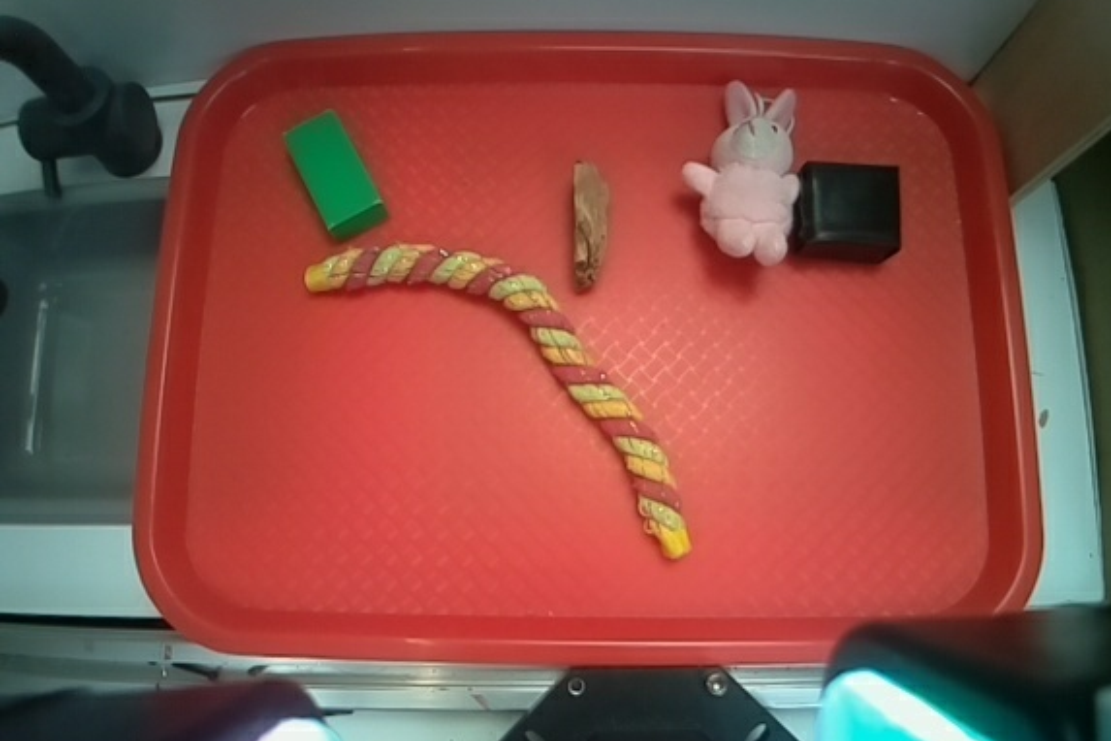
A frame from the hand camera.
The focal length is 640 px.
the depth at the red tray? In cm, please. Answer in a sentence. From the lens, the red tray is about 28.6 cm away.
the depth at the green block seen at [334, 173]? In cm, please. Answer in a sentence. From the lens, the green block seen at [334, 173] is about 29.6 cm away.
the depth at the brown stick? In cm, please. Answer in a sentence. From the lens, the brown stick is about 28.5 cm away.
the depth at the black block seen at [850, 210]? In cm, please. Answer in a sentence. From the lens, the black block seen at [850, 210] is about 28.5 cm away.
